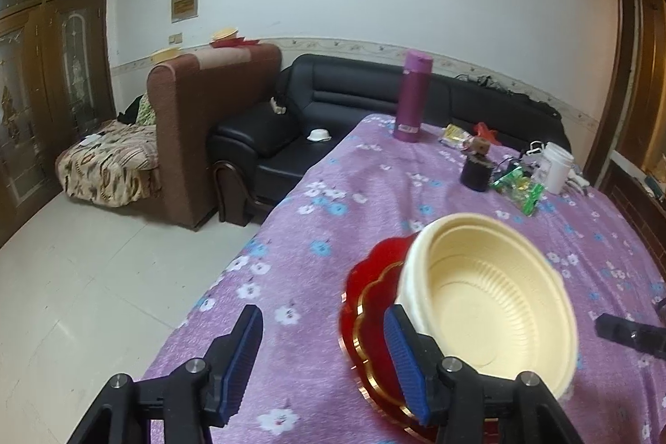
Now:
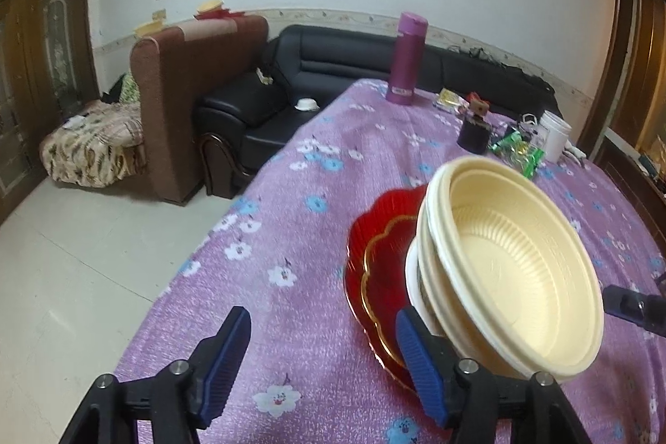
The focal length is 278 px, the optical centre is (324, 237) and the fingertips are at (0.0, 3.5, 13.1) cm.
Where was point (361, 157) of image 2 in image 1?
[365, 200]
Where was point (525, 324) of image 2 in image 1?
[503, 361]
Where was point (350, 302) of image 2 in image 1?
[344, 341]
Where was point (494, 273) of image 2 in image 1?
[477, 316]
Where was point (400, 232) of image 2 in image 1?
[394, 277]
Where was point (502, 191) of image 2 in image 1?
[488, 243]
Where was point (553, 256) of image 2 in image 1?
[536, 299]
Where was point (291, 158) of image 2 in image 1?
[299, 202]
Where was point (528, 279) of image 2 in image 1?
[511, 320]
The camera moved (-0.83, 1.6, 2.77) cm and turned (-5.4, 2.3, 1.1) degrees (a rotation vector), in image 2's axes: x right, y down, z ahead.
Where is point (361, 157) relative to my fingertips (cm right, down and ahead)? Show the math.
In image 1: (365, 200)
Lens distortion: too large to triangulate
Depth ≈ 34.4 cm
Right of the camera ≈ 4.8 cm
Down from the camera ≈ -10.4 cm
Offset = (right, down, depth) - fingertips = (4.8, -10.4, 34.4) - (0.0, 3.5, 13.1) = (4.8, -13.9, 21.3) cm
Between the fingers? no
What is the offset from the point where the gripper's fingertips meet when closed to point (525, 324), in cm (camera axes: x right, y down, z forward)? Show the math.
In image 1: (503, 361)
Lens distortion: too large to triangulate
Depth ≈ 14.3 cm
Right of the camera ≈ 13.5 cm
Down from the camera ≈ 5.8 cm
Offset = (right, down, depth) - fingertips = (13.5, 5.8, 14.3) - (0.0, 3.5, 13.1) = (13.5, 2.3, 1.2) cm
Between the fingers? no
